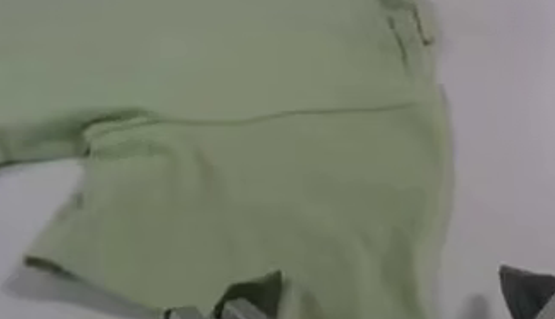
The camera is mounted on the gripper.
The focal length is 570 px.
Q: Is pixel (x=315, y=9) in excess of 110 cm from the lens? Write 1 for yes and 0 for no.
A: 0
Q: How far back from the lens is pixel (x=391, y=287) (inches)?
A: 9.2 in
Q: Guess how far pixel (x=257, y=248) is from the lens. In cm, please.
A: 25.4 cm
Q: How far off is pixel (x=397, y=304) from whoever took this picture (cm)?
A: 22.8 cm
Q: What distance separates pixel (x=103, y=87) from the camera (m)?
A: 0.366 m
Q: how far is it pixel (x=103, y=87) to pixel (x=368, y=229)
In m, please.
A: 0.195 m
